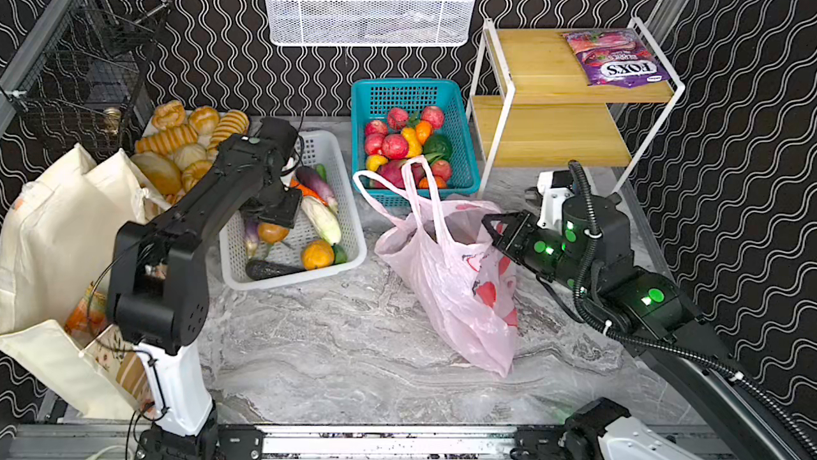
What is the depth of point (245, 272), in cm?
92.2
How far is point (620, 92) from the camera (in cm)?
80.9
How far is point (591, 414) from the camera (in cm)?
67.7
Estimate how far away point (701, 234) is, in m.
0.916
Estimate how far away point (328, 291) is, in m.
0.940
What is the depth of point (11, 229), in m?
0.708
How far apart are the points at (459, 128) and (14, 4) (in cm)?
87.4
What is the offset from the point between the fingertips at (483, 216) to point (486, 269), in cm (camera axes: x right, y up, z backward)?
1.7, -9.1, -4.4
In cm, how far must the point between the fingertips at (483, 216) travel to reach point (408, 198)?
12.3
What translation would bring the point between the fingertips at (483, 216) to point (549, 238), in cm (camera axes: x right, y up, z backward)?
5.4, -1.7, 11.6
